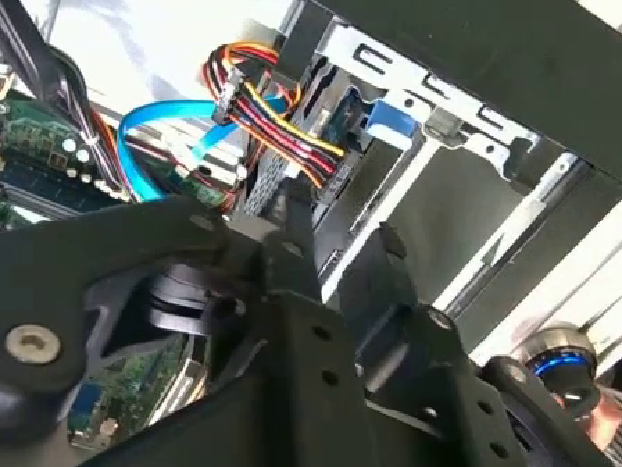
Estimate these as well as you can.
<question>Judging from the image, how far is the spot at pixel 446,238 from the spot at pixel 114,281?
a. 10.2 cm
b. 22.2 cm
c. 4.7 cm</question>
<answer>b.</answer>
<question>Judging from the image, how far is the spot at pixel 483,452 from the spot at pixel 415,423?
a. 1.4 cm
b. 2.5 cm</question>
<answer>a.</answer>
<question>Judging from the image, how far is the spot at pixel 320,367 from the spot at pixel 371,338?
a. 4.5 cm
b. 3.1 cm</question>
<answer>a.</answer>
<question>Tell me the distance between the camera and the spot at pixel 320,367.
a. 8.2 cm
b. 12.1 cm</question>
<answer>a.</answer>
